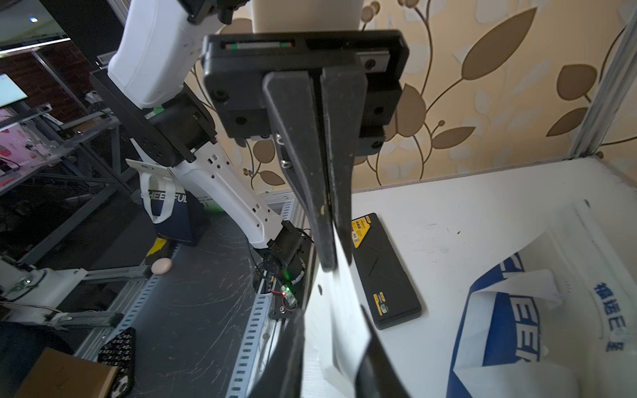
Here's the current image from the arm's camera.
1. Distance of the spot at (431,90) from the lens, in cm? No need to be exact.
~57 centimetres
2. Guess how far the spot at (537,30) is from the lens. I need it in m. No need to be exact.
~0.47 metres
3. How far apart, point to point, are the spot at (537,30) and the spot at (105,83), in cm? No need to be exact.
~78 centimetres
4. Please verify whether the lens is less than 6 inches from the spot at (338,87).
yes
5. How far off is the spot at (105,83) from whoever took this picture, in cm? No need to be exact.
~28 centimetres
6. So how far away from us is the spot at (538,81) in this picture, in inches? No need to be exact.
~21 inches
